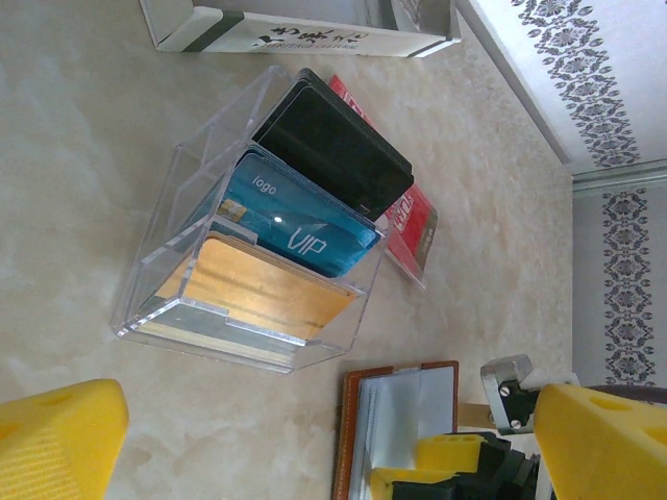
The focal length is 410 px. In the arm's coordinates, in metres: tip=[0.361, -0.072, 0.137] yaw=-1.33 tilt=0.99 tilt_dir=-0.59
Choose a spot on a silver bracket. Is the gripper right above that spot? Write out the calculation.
Silver bracket: pixel (509, 376)
Where the gripper would land: (116, 359)
Error right in the image ≈ 0.181 m
Error up in the image ≈ -0.016 m
Image right, in the arm's axes = (cos(yaw), sin(yaw)) = (cos(-1.33), sin(-1.33)) = (0.238, -0.971)
Image up, in the arm's axes = (-sin(yaw), cos(yaw)) = (0.971, 0.238)
Move = error right * image right + error up * image up = 0.181 * (0.238, -0.971) + (-0.016) * (0.971, 0.238) = (0.028, -0.180) m
New position = tip + move = (0.361, -0.072) + (0.028, -0.180) = (0.389, -0.252) m
Length of the move = sqrt(0.028^2 + (-0.180)^2) = 0.182 m
Lined up (within 0.02 m)? 0.182 >= 0.02, so no
